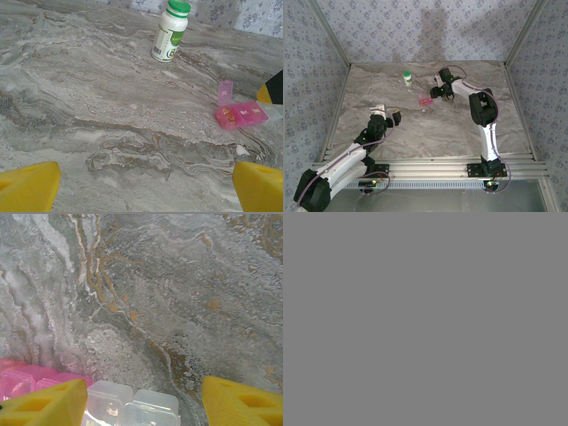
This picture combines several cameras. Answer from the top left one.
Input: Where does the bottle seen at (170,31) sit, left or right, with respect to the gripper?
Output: right
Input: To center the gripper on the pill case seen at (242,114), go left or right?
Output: right
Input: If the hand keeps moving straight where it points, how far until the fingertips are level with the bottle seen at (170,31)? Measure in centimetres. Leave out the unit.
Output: 26.5
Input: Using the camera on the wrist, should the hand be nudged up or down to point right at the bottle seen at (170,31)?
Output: up
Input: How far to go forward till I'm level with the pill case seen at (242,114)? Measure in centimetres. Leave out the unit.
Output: 18.2
